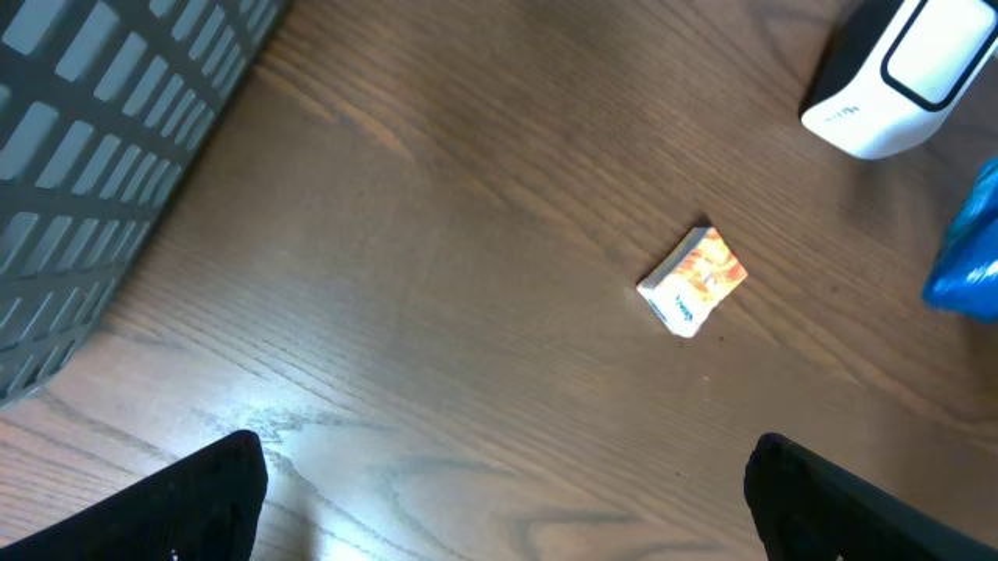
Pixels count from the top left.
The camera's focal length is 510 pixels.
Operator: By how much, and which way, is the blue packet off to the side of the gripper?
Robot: 29.2 cm to the right
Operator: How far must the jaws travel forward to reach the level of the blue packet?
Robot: 21.5 cm
